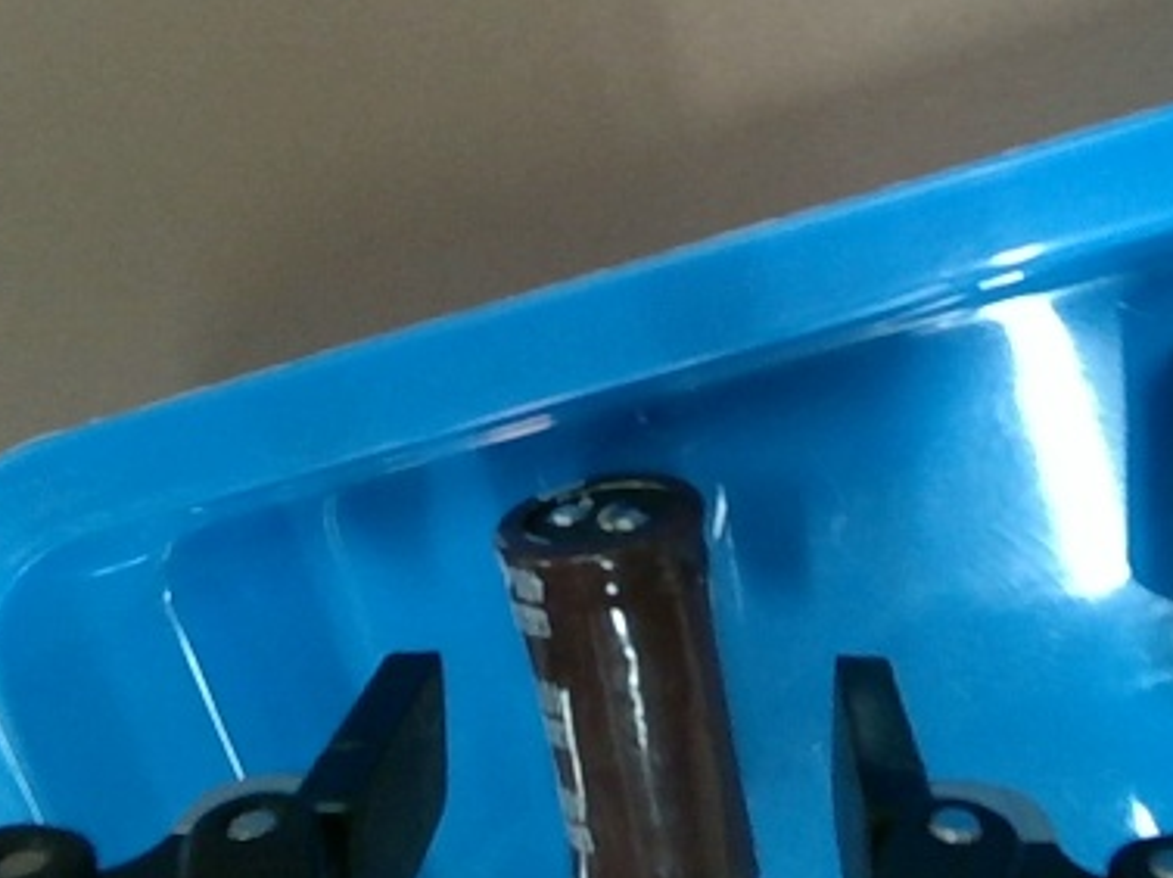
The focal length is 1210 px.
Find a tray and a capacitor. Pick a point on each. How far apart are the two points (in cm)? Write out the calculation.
Tray: pixel (919, 378), depth ≈ 17.8 cm
Capacitor: pixel (608, 555), depth ≈ 15.0 cm
Offset in the image plane ≈ 4.8 cm
Depth offset = 17.8 − 15.0 = 2.8 cm
Distance = √(offset in the image plane² + depth offset²) = √(4.8² + 2.8²) = 5.6 cm
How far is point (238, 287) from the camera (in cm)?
18.4
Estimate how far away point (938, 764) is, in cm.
19.3
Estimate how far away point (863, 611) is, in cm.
18.7
